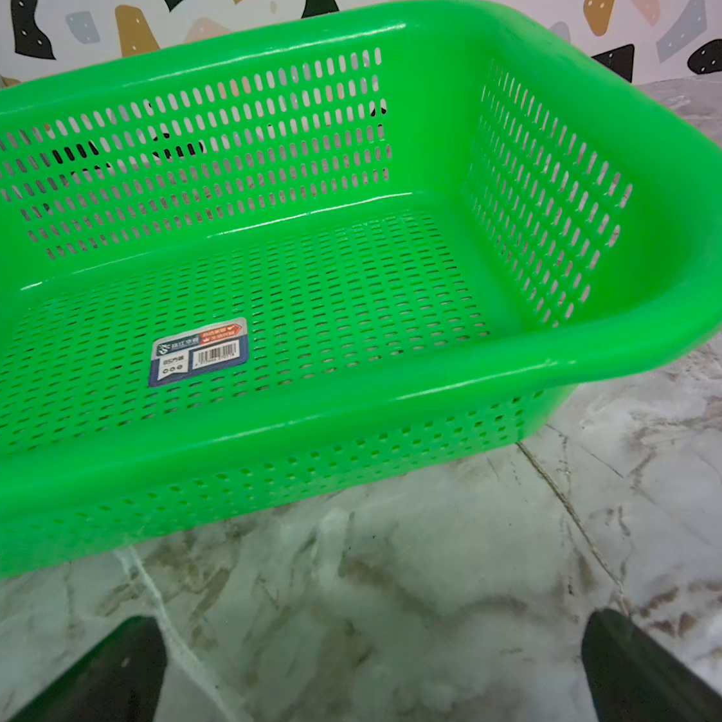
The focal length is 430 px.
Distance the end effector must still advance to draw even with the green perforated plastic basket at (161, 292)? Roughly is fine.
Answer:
21 cm
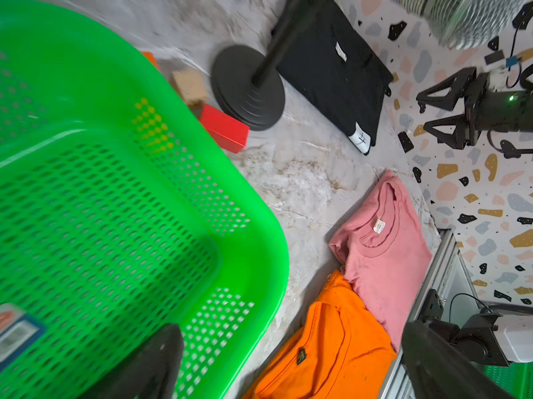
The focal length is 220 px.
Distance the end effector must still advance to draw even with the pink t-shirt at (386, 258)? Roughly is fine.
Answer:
28 cm
